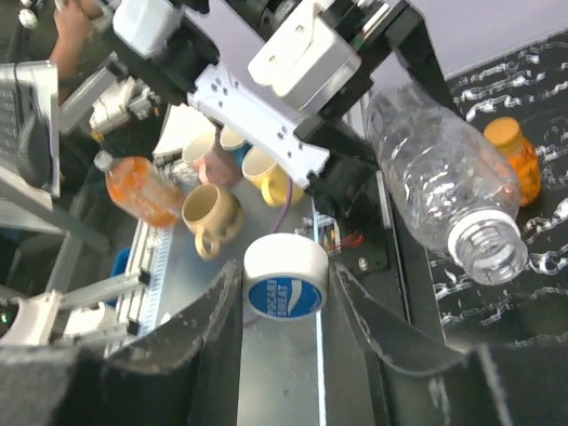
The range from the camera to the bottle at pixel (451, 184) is 8.2 in.
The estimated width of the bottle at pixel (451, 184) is 2.4 in.
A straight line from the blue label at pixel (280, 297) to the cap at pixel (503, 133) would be 17.3 in long.
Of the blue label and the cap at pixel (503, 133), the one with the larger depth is the cap.
